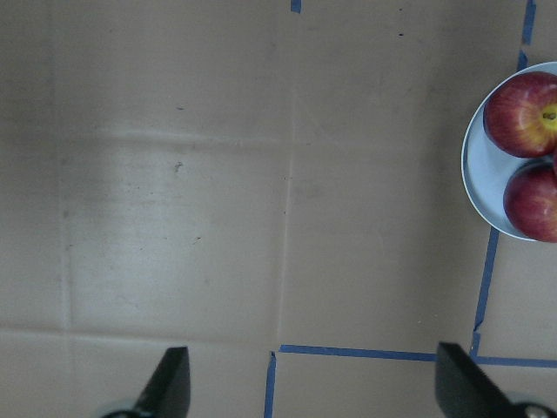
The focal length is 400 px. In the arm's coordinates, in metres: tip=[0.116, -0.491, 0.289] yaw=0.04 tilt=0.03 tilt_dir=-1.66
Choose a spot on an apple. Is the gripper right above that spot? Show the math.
Apple: at (520, 109)
Spot straight below the gripper: (294, 229)
Error right in the picture: about 0.198 m
Error up in the picture: about 0.115 m
Picture right, in the arm's axes = (cos(yaw), sin(yaw)) = (cos(0.04), sin(0.04)) = (0.999, 0.040)
Picture up, in the arm's axes = (-sin(yaw), cos(yaw)) = (-0.040, 0.999)
Move = error right * picture right + error up * picture up = 0.198 * (0.999, 0.040) + 0.115 * (-0.040, 0.999) = (0.193, 0.123) m
Target = tip + move = (0.116, -0.491) + (0.193, 0.123) = (0.309, -0.368) m
Distance to move = sqrt(0.193^2 + 0.123^2) = 0.229 m
Lined up (within 0.02 m)? 0.229 >= 0.02, so no
